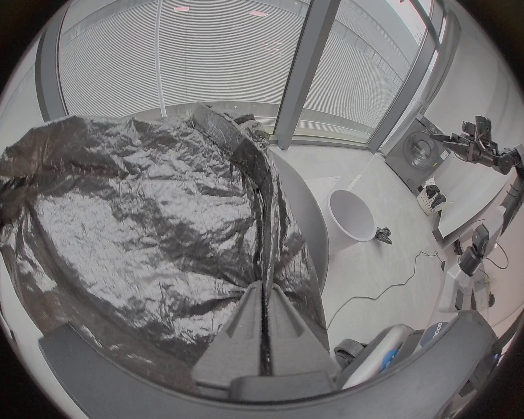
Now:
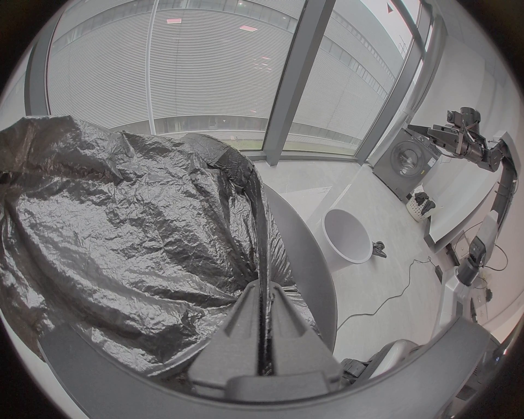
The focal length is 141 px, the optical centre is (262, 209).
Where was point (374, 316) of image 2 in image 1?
[376, 300]
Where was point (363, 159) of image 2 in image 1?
[375, 148]
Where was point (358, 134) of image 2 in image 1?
[372, 123]
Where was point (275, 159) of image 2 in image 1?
[286, 144]
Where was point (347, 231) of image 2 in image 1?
[353, 213]
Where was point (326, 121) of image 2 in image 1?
[338, 107]
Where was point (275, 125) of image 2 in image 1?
[286, 110]
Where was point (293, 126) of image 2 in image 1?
[306, 112]
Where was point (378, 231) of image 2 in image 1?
[386, 219]
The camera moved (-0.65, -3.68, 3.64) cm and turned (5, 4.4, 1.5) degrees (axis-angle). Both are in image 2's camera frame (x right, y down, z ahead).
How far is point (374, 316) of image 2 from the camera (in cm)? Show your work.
Match in image 1: (376, 300)
Lens distortion: too large to triangulate
Estimated depth ≈ 47.5 cm
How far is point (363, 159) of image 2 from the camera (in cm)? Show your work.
Match in image 1: (375, 148)
Lens distortion: too large to triangulate
Estimated depth ≈ 164.8 cm
